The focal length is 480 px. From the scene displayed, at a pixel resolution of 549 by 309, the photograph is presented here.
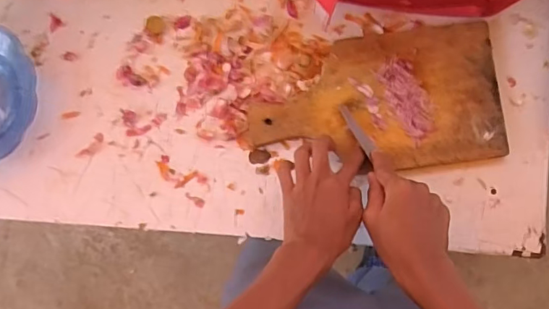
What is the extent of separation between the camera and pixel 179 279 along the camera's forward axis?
1.39 m

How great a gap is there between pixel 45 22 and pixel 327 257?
464mm

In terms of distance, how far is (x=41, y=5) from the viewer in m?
0.66

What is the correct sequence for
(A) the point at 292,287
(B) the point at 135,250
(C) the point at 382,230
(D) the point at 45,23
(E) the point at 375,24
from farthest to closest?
1. (B) the point at 135,250
2. (D) the point at 45,23
3. (E) the point at 375,24
4. (C) the point at 382,230
5. (A) the point at 292,287

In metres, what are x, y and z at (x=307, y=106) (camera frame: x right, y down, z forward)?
(0.042, -0.056, 0.582)

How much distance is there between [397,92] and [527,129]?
16.3 cm

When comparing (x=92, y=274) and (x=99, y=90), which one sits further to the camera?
(x=92, y=274)

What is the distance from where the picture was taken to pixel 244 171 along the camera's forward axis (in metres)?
0.60

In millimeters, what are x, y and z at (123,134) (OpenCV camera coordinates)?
(-177, -21, 626)

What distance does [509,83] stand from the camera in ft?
1.84

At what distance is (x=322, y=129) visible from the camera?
57.3 cm

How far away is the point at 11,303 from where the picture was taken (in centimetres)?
145.3

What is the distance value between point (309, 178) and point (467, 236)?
205 millimetres

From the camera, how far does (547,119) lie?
54.3 centimetres

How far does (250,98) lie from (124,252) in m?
0.96

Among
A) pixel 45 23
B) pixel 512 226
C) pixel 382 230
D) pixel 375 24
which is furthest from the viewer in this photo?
pixel 45 23

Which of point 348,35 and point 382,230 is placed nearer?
point 382,230

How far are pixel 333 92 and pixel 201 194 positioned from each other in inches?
7.90

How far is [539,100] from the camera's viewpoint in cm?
55.1

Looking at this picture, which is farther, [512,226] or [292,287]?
[512,226]

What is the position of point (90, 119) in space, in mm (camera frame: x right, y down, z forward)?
(-219, -40, 641)

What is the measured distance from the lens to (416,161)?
0.56 m

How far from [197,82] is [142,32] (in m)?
0.09
